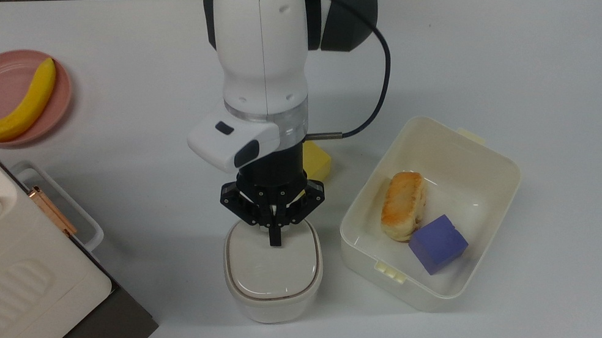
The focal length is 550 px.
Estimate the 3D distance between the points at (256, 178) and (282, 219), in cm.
9.4
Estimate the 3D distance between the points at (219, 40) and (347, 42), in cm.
15.3
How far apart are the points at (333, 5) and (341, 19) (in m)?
0.016
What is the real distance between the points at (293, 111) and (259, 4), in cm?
11.6
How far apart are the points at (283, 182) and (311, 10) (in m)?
0.184
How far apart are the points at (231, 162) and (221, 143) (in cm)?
2.1
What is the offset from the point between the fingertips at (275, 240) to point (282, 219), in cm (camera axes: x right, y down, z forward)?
1.1, -2.9, -4.4
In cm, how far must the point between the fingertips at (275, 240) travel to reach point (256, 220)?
5.7
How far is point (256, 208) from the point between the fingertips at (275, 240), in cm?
5.8
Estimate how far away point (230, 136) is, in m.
0.534
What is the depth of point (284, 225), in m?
0.685
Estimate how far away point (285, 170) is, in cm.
59.6
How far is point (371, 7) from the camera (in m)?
0.565
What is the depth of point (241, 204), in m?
0.665
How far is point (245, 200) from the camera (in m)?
0.676
